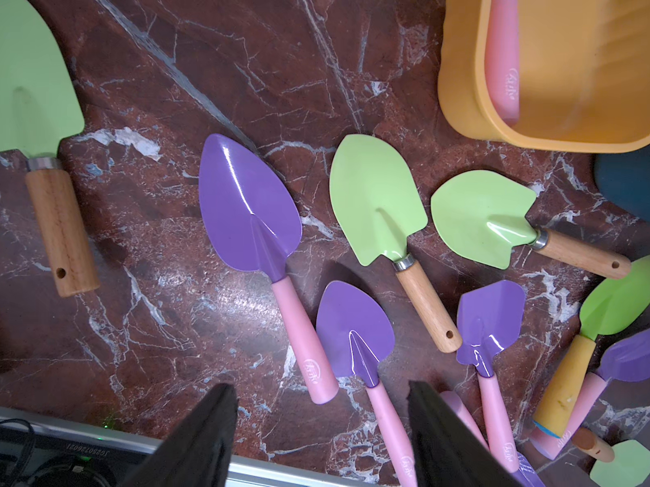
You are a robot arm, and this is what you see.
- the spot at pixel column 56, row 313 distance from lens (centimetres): 21.3
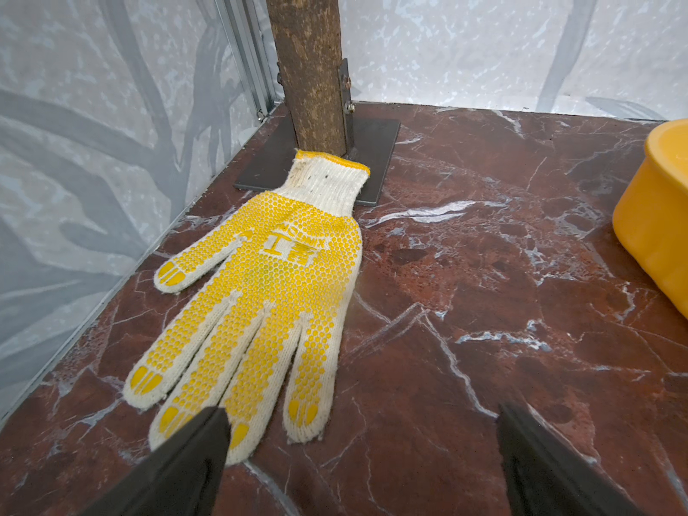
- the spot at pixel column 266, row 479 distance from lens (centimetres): 14.6
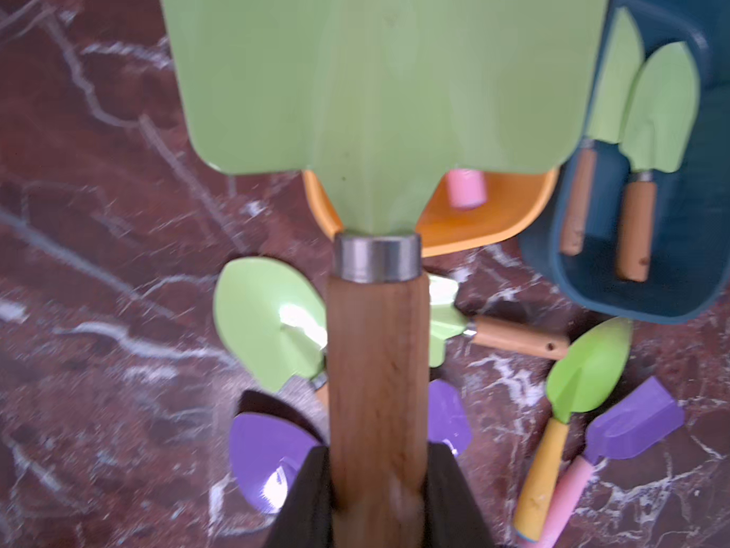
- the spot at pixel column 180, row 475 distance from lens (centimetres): 30.2
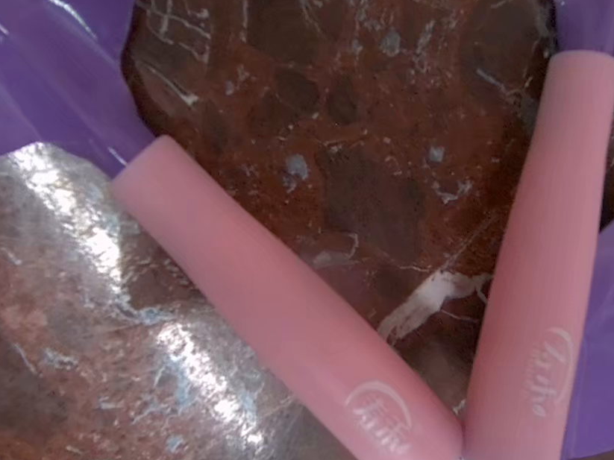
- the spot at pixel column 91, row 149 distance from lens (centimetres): 11.5
